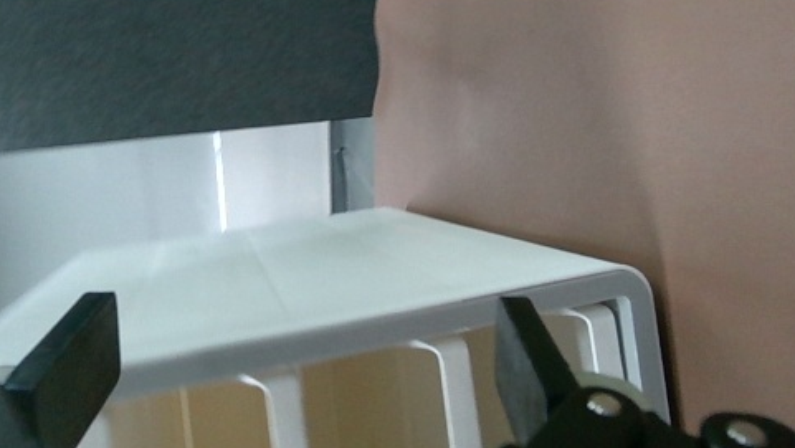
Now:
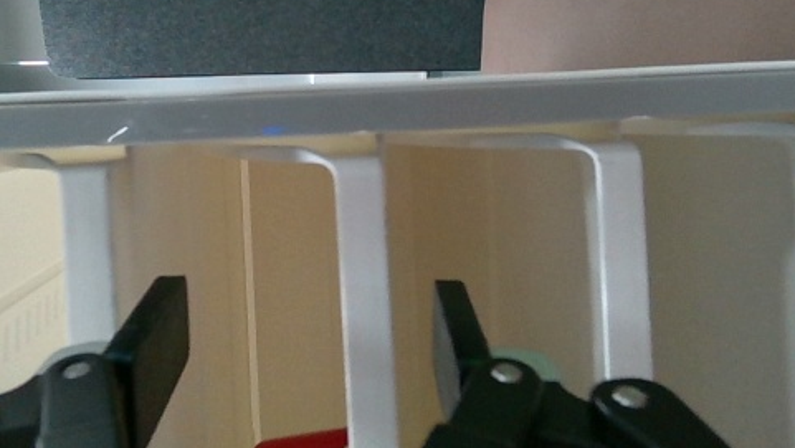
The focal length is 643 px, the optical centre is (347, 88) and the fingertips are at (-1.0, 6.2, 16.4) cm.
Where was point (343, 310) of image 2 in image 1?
out of view
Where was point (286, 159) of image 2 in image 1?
[226, 382]
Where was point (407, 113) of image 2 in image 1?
[311, 345]
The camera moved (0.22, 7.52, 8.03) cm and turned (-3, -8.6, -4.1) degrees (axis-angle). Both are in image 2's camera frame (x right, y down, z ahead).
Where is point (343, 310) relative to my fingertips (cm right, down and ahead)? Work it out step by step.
Same point in image 1: out of view, so can't triangulate
Depth ≈ 15.5 cm
Right of the camera = (x − centre x) × depth / focal length = (343 − 347) × 15.5 / 643 = -0.1 cm
Down from the camera = (y − centre y) × depth / focal length = (310 − 88) × 15.5 / 643 = 5.4 cm
From the fingertips = (right, down, depth) − fingertips = (-0.1, 5.4, 15.5) − (-1.0, 6.2, 16.4) = (0.9, -0.8, -0.9) cm
Is that point where the fingertips would close? yes
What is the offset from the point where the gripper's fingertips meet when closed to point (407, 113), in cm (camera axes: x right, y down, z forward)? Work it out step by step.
Same point in image 1: (311, 345)
Lens distortion: small
Corrected for the turn = (311, 345) rotated by (3, 8.6, 4.1) degrees = (391, 307)
Shift in y = 307 − 113 = 194 px
Pixels from centre = 307 − 88 = 219 px
Depth = (focal length × move down − pixels from centre × move ahead) / shift = (643 × 7.52 − 219 × 8.03) / 194 = (4835.36 − 1758.57) / 194 = 3076.79 / 194 = 15.9 cm
Right of the camera = (x − centre x) × depth / focal length = (407 − 347) × 15.9 / 643 = 1.5 cm
Down from the camera = (y − centre y) × depth / focal length = (113 − 88) × 15.9 / 643 = 0.6 cm
From the fingertips = (right, down, depth) − fingertips = (1.5, 0.6, 15.9) − (-1.0, 6.2, 16.4) = (2.5, -5.6, -0.5) cm
Is that point where the fingertips would close? no
